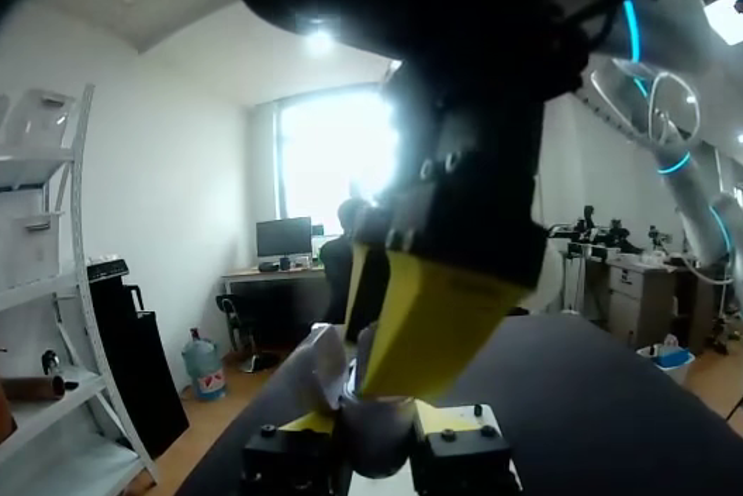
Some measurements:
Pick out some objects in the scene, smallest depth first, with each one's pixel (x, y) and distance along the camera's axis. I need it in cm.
1. black cabinet: [130, 336]; 104.6 cm
2. blue water jug: [201, 360]; 160.9 cm
3. black office chair: [238, 310]; 203.6 cm
4. black computer monitor: [282, 237]; 256.7 cm

